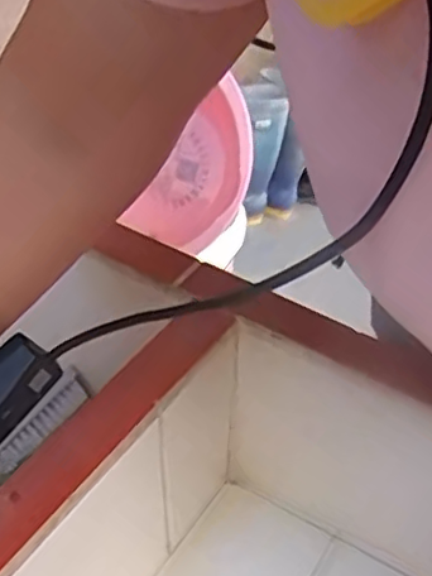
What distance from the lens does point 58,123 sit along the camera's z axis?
33.7 centimetres

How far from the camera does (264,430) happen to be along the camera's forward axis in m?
0.604

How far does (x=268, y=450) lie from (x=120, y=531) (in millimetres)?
137

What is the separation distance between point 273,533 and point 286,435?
0.085 meters

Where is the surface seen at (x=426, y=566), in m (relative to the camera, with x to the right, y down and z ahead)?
(0.158, 0.209, 0.521)

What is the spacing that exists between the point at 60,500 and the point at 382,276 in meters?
0.214

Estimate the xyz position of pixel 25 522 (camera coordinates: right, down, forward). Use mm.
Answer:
(-94, 117, 364)

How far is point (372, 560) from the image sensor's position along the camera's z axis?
53.4 centimetres

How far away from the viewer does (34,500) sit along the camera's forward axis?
37.3 centimetres

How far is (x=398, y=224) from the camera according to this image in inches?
9.72

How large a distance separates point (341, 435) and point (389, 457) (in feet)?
0.144

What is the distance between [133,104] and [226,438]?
33.8 centimetres

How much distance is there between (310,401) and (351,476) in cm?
7.3

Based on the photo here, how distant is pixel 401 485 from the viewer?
0.565 m

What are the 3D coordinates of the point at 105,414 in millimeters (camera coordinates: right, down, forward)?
(-61, 71, 408)

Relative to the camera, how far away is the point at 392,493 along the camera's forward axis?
0.564 metres

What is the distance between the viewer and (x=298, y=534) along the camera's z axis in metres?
0.554

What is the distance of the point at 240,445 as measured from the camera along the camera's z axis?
597 mm
